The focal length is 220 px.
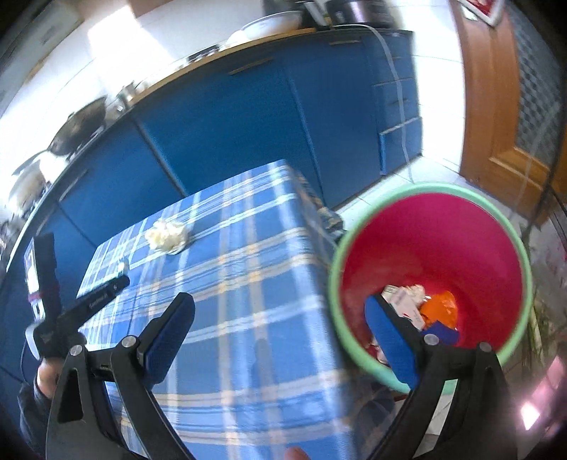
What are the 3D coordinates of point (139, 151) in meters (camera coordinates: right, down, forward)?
(-0.408, -0.236, 0.494)

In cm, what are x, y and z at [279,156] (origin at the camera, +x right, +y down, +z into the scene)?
(-0.7, -26.7, 72.3)

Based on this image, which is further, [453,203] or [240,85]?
[240,85]

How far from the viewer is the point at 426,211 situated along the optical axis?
0.25 m

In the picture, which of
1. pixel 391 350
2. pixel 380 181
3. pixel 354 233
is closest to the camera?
pixel 391 350

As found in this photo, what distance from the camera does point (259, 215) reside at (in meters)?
0.28

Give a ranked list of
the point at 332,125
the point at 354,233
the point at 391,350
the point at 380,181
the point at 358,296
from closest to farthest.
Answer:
the point at 391,350 < the point at 354,233 < the point at 358,296 < the point at 332,125 < the point at 380,181

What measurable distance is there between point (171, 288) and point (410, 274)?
1.297 ft

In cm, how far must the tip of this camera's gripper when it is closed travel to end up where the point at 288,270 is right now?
8.0

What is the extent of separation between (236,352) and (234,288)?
0.228ft

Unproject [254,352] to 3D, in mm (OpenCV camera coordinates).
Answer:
(-23, 100, 162)

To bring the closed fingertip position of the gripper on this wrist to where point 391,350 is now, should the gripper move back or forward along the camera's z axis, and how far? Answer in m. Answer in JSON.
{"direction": "back", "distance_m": 0.055}

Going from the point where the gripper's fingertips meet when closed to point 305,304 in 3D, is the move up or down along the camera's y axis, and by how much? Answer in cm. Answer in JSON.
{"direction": "down", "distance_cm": 2.4}

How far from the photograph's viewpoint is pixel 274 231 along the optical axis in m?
0.25

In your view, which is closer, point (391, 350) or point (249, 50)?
point (391, 350)

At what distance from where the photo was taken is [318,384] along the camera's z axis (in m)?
0.13

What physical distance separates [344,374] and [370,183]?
1043 mm

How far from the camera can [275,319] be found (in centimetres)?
17.8

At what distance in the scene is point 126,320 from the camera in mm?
237

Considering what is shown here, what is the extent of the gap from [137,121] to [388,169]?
3.694 feet

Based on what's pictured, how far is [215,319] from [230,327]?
0.070 feet

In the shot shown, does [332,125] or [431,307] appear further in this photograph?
[332,125]

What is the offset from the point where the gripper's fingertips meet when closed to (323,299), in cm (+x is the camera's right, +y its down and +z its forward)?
(3.5, 2.1, 5.1)

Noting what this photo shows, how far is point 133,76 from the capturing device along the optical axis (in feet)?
2.10

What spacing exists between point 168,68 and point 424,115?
1363 millimetres

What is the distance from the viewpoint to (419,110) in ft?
2.92

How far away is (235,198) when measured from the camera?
33.5 cm
